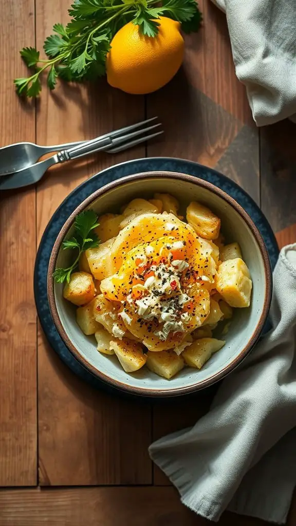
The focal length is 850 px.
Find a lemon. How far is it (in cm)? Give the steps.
Pixel: (145, 57)
Edges: (108, 81), (181, 34)
Size in pixels = √((181 - 108)² + (81 - 34)²) = 87 px
Actual size ≈ 8.2 cm
Distance = focal length · actual size / size in pixels = 850 · 8.2 / 87 = 80.1 cm
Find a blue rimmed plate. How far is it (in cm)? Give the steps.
Pixel: (97, 185)
Edges: (36, 294), (217, 172)
Size in pixels = √((217 - 36)² + (294 - 172)²) = 218 px
Actual size ≈ 21.1 cm
Distance = focal length · actual size / size in pixels = 850 · 21.1 / 218 = 82.3 cm
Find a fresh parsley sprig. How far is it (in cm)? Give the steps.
Pixel: (79, 242)
Edges: (60, 282), (93, 211)
Size in pixels = √((93 - 60)² + (282 - 211)²) = 78 px
Actual size ≈ 7.1 cm
Distance = focal length · actual size / size in pixels = 850 · 7.1 / 78 = 77.4 cm
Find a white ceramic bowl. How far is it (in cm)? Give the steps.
Pixel: (240, 320)
Edges: (129, 391), (207, 183)
Size in pixels = √((207 - 129)² + (391 - 183)²) = 222 px
Actual size ≈ 20.0 cm
Distance = focal length · actual size / size in pixels = 850 · 20.0 / 222 = 76.6 cm
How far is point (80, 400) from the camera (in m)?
0.862
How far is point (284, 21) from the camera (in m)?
0.821
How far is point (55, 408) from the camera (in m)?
0.862
